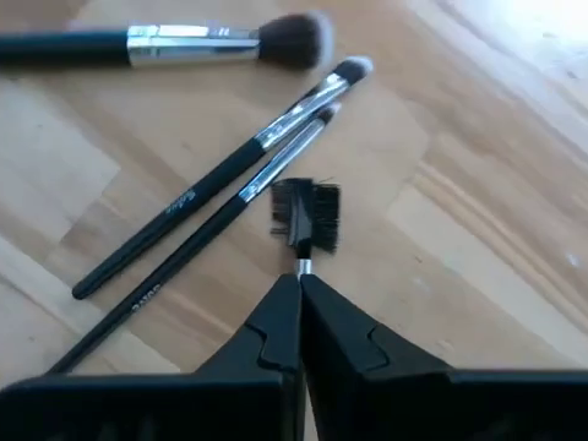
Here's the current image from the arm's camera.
Which is closest to the camera between the big soft-tipped brush at x=125, y=48 and the spot at pixel x=377, y=200?
Answer: the big soft-tipped brush at x=125, y=48
What's farther from the viewpoint: the spot at pixel x=178, y=349 or the spot at pixel x=466, y=132?
Answer: the spot at pixel x=466, y=132
Is the spot at pixel x=387, y=22 in excess of 10 inches from the lens?
Answer: no
From the camera, how far is the spot at pixel x=528, y=325 (inches)?
Answer: 6.3 inches
Depth estimate for the spot at pixel x=335, y=168, please. Answer in inches.
Answer: 6.0 inches
